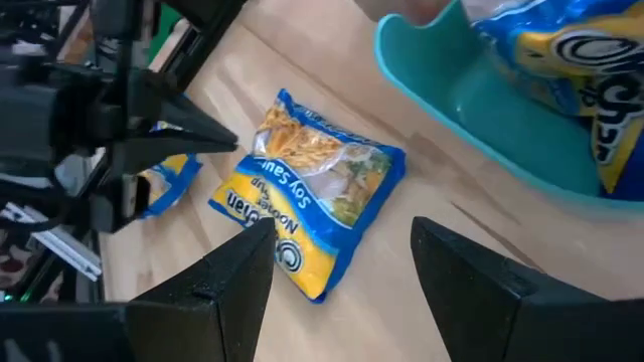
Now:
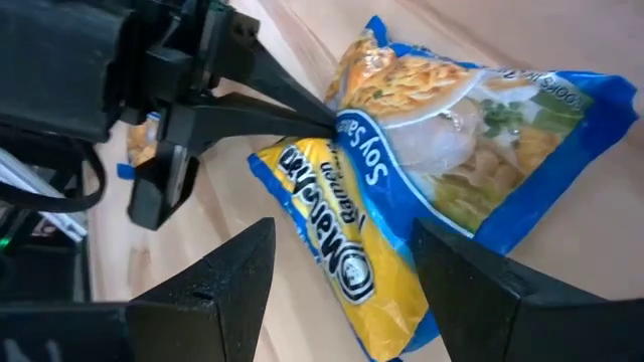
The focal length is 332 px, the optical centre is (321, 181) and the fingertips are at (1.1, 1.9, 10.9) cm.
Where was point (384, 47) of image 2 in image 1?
[293, 117]
